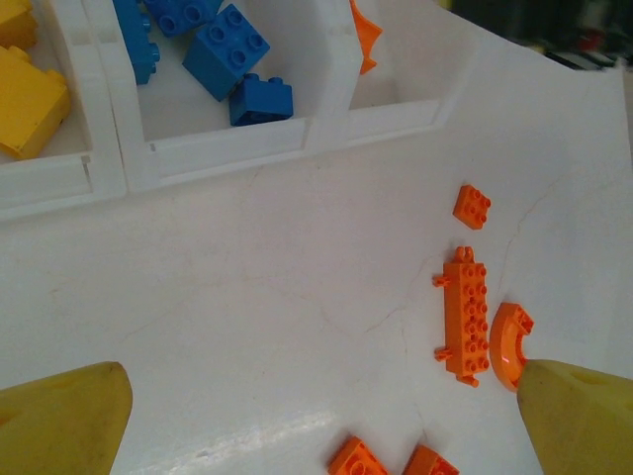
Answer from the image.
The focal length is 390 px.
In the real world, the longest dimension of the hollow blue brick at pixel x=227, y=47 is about 5 centimetres.
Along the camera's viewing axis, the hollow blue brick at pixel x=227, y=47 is 22 centimetres out.
